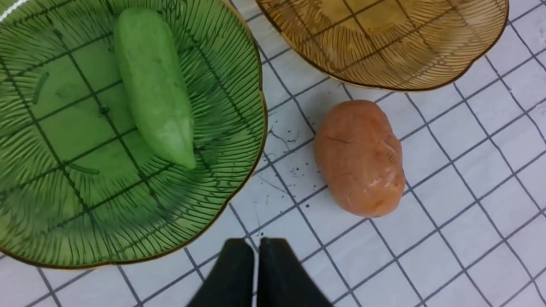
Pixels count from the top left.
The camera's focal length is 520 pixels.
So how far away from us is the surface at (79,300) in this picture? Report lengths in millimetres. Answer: Approximately 366 millimetres.
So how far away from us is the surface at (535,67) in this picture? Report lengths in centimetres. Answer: Approximately 51.5 centimetres.
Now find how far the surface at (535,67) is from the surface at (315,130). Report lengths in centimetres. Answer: Approximately 23.7 centimetres.
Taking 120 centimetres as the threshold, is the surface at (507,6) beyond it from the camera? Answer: No.
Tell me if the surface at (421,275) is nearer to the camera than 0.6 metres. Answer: Yes.
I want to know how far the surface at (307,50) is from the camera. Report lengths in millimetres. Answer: Approximately 450 millimetres.
